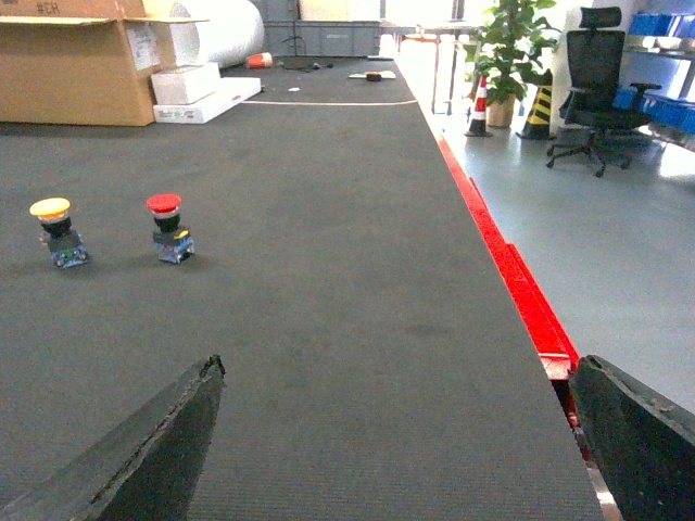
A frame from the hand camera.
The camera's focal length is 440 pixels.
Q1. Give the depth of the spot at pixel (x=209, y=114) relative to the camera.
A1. 122.7 cm

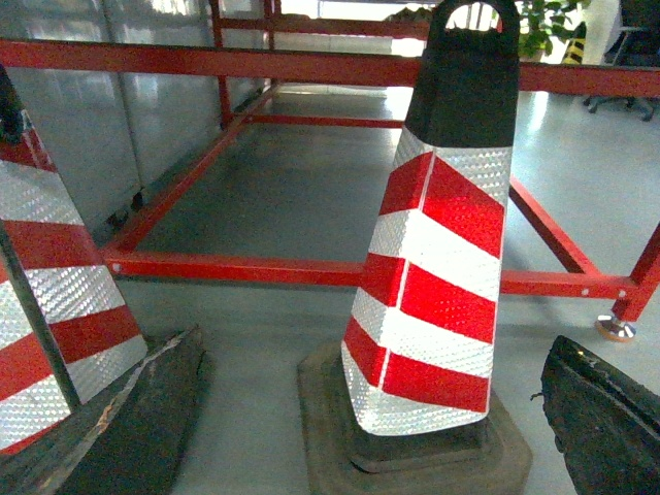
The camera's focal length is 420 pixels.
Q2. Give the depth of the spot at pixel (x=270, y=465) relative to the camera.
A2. 64.1 cm

